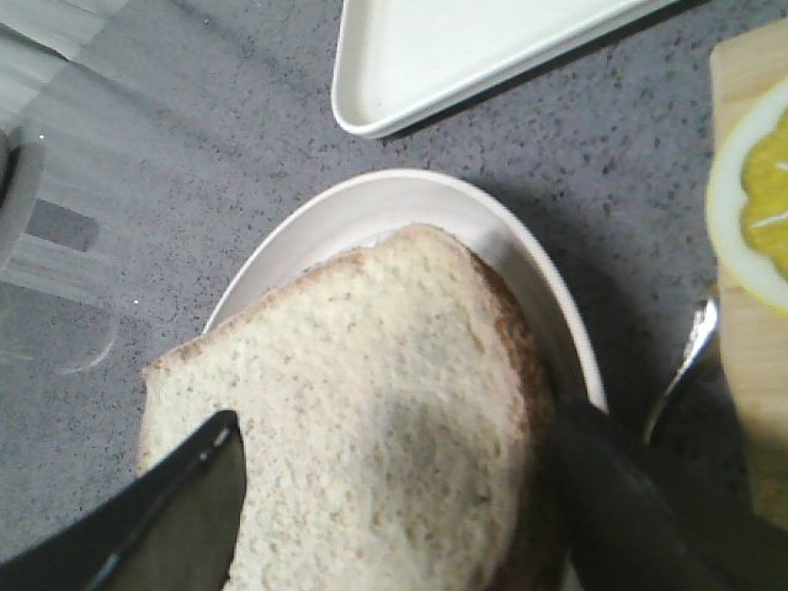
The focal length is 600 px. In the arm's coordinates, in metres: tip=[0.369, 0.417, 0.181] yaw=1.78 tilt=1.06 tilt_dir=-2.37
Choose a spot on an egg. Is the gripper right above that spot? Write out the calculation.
Egg: at (747, 179)
Going straight down, the gripper lands at: (454, 457)
Gap right in the image ≈ 0.062 m
Gap up in the image ≈ 0.050 m
Image right, in the arm's axes = (cos(yaw), sin(yaw)) = (cos(1.78), sin(1.78)) = (-0.208, 0.978)
Image up, in the arm's axes = (-sin(yaw), cos(yaw)) = (-0.978, -0.208)
Move = gap right * image right + gap up * image up = 0.062 * (-0.208, 0.978) + 0.050 * (-0.978, -0.208) = (-0.062, 0.050) m
New position = tip + move = (0.369, 0.417) + (-0.062, 0.050) = (0.307, 0.467) m
Distance to move = sqrt((-0.062)^2 + 0.050^2) = 0.080 m
Lined up (within 0.02 m)? 0.080 >= 0.02, so no
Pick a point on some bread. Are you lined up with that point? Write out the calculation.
Bread: at (382, 378)
Going straight down, the gripper lands at: (454, 457)
Gap right in the image ≈ -0.016 m
Gap up in the image ≈ 0.020 m
Image right, in the arm's axes = (cos(yaw), sin(yaw)) = (cos(1.78), sin(1.78)) = (-0.208, 0.978)
Image up, in the arm's axes = (-sin(yaw), cos(yaw)) = (-0.978, -0.208)
Move = gap right * image right + gap up * image up = -0.016 * (-0.208, 0.978) + 0.020 * (-0.978, -0.208) = (-0.016, -0.020) m
New position = tip + move = (0.369, 0.417) + (-0.016, -0.020) = (0.353, 0.397) m
Distance to move = sqrt((-0.016)^2 + (-0.020)^2) = 0.026 m
Lined up (within 0.02 m)? 0.026 >= 0.02, so no
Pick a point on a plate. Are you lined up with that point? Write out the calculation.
Plate: at (373, 203)
Going straight down, the gripper lands at: (454, 457)
Gap right in the image ≈ -0.046 m
Gap up in the image ≈ 0.096 m
Image right, in the arm's axes = (cos(yaw), sin(yaw)) = (cos(1.78), sin(1.78)) = (-0.208, 0.978)
Image up, in the arm's axes = (-sin(yaw), cos(yaw)) = (-0.978, -0.208)
Move = gap right * image right + gap up * image up = -0.046 * (-0.208, 0.978) + 0.096 * (-0.978, -0.208) = (-0.084, -0.065) m
New position = tip + move = (0.369, 0.417) + (-0.084, -0.065) = (0.285, 0.352) m
Distance to move = sqrt((-0.084)^2 + (-0.065)^2) = 0.106 m
Lined up (within 0.02 m)? 0.106 >= 0.02, so no
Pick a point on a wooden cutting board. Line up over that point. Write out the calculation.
Wooden cutting board: at (747, 62)
Going straight down, the gripper lands at: (454, 457)
Gap right in the image ≈ 0.069 m
Gap up in the image ≈ 0.080 m
Image right, in the arm's axes = (cos(yaw), sin(yaw)) = (cos(1.78), sin(1.78)) = (-0.208, 0.978)
Image up, in the arm's axes = (-sin(yaw), cos(yaw)) = (-0.978, -0.208)
Move = gap right * image right + gap up * image up = 0.069 * (-0.208, 0.978) + 0.080 * (-0.978, -0.208) = (-0.093, 0.051) m
New position = tip + move = (0.369, 0.417) + (-0.093, 0.051) = (0.276, 0.468) m
Distance to move = sqrt((-0.093)^2 + 0.051^2) = 0.106 m
Lined up already (within 0.02 m)? 0.106 >= 0.02, so no
